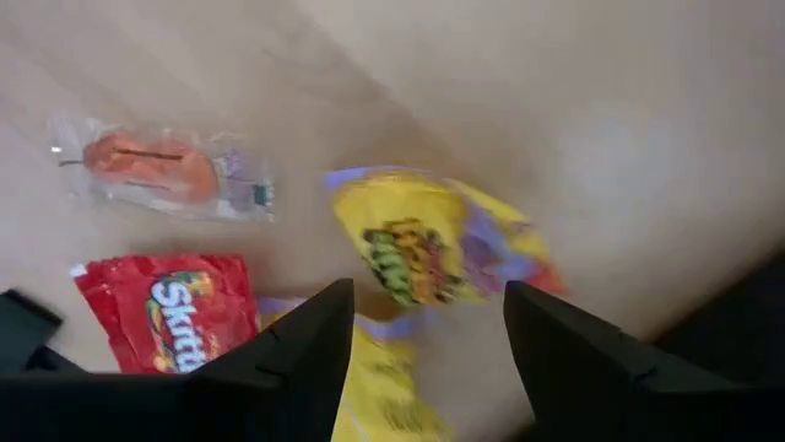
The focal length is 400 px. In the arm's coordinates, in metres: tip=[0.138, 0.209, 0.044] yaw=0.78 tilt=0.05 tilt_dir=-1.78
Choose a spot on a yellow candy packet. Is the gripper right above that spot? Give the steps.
Yellow candy packet: pixel (445, 243)
Going straight down, the gripper lands at: (429, 264)
Gap right in the picture ≈ 0.004 m
Gap up in the picture ≈ 0.007 m
Picture right, in the arm's axes = (cos(yaw), sin(yaw)) = (cos(0.78), sin(0.78)) = (0.711, 0.703)
Picture up, in the arm's axes = (-sin(yaw), cos(yaw)) = (-0.703, 0.711)
Move = gap right * picture right + gap up * picture up = 0.004 * (0.711, 0.703) + 0.007 * (-0.703, 0.711) = (-0.002, 0.008) m
New position = tip + move = (0.138, 0.209) + (-0.002, 0.008) = (0.136, 0.217) m
Length of the move = sqrt((-0.002)^2 + 0.008^2) = 0.008 m
Lined up (within 0.02 m)? 0.008 < 0.02, so yes
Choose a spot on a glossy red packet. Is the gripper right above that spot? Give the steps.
Glossy red packet: pixel (173, 302)
Going straight down, the gripper lands at: (429, 264)
Gap right in the picture ≈ -0.098 m
Gap up in the picture ≈ -0.030 m
Picture right, in the arm's axes = (cos(yaw), sin(yaw)) = (cos(0.78), sin(0.78)) = (0.711, 0.703)
Picture up, in the arm's axes = (-sin(yaw), cos(yaw)) = (-0.703, 0.711)
Move = gap right * picture right + gap up * picture up = -0.098 * (0.711, 0.703) + (-0.030) * (-0.703, 0.711) = (-0.049, -0.090) m
New position = tip + move = (0.138, 0.209) + (-0.049, -0.090) = (0.089, 0.119) m
Length of the move = sqrt((-0.049)^2 + (-0.090)^2) = 0.102 m
Lined up (within 0.02 m)? 0.102 >= 0.02, so no
